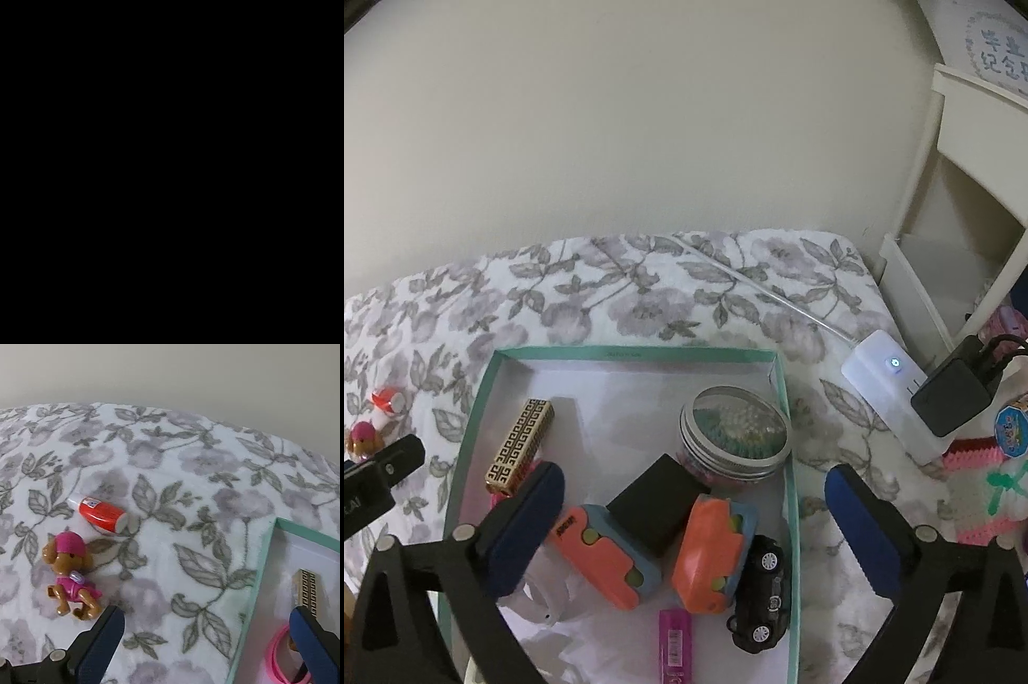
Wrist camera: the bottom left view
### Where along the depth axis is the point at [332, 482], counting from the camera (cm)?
27.6cm

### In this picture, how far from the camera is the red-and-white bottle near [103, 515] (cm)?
21.9cm

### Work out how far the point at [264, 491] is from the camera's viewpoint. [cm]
25.8cm

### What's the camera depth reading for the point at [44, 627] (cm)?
17.3cm

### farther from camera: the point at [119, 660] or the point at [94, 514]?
the point at [94, 514]

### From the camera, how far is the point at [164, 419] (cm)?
34.4cm

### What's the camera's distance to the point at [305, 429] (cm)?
30.8cm

